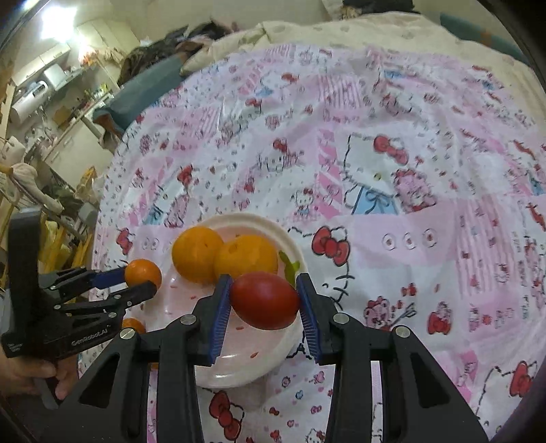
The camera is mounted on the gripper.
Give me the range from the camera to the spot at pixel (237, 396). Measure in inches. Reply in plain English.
The spot at pixel (237, 396) has a depth from the camera of 6.1 inches.
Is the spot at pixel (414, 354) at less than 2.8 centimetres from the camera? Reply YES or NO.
NO.
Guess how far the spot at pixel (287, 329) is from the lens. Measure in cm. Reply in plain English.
The depth of the spot at pixel (287, 329) is 16.9 centimetres.
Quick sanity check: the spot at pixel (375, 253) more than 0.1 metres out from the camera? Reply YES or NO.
YES.
